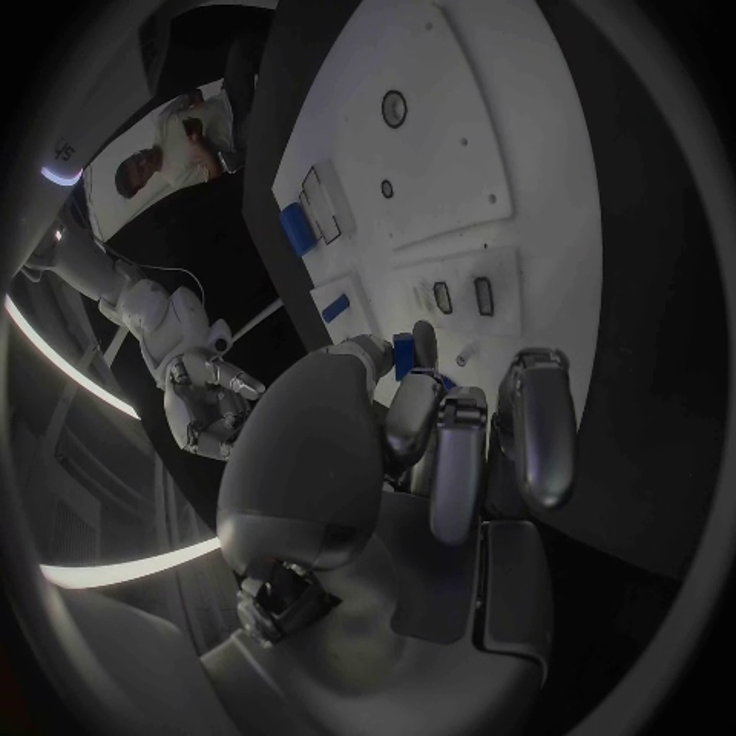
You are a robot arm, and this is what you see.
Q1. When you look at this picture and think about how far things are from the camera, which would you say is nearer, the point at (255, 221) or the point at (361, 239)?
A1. point at (361, 239)

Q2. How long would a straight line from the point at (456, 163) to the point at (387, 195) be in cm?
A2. 6.7

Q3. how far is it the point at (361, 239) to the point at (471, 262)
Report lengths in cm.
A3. 12.9

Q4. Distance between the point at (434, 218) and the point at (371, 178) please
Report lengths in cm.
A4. 6.7

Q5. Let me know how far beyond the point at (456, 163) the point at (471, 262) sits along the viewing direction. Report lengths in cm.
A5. 3.1

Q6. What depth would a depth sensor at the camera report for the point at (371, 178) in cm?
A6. 15.1

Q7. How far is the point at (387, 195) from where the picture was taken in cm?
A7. 14.9

